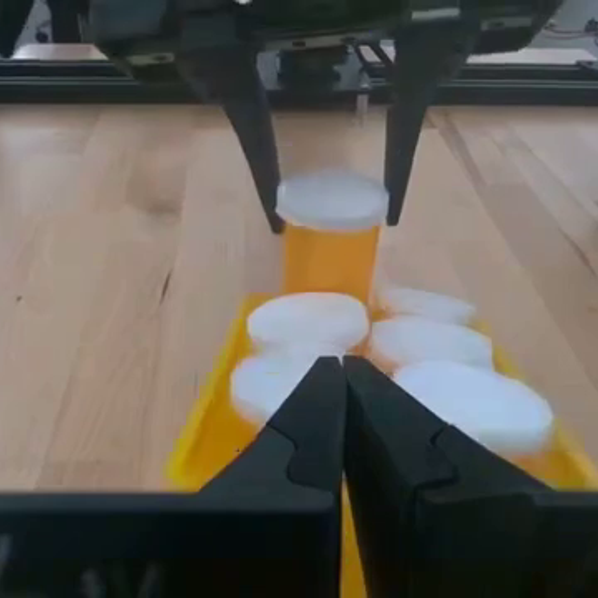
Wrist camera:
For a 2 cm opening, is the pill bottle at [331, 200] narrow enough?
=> No
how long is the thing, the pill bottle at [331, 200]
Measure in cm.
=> Around 5.2 cm
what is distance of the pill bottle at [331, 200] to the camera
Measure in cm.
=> Around 21.6 cm
